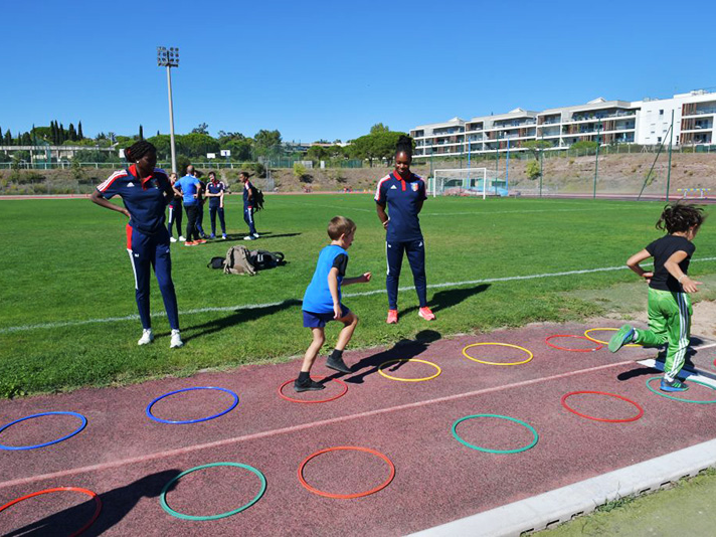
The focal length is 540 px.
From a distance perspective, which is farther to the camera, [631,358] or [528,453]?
[631,358]

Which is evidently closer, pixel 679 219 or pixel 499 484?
pixel 499 484

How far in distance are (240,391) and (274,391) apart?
0.31 meters

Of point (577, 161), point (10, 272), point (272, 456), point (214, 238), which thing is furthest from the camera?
point (577, 161)

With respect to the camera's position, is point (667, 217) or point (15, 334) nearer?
point (667, 217)

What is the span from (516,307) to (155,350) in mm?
5003

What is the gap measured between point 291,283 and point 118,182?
436 cm

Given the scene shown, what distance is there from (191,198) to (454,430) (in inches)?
486

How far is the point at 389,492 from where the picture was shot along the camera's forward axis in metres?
3.32

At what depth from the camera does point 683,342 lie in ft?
15.9

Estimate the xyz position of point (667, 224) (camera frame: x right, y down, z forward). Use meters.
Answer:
(2.89, -0.41, 5.02)

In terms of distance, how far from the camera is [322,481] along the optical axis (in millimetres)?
3441

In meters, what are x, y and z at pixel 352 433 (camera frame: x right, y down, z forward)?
(-0.04, 1.27, 4.10)

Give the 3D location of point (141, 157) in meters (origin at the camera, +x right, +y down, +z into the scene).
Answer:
(-2.43, -1.25, 6.01)

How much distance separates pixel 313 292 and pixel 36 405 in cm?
259

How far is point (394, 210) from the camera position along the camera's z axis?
736cm

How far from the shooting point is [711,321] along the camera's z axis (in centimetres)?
737

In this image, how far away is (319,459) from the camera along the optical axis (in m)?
3.73

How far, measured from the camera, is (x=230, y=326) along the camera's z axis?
7012 millimetres

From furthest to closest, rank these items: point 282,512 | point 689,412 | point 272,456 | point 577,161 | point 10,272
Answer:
point 577,161 → point 10,272 → point 689,412 → point 272,456 → point 282,512

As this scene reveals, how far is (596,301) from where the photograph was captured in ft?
27.7

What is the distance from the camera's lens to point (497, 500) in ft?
10.6

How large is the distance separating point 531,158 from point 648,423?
75.5m
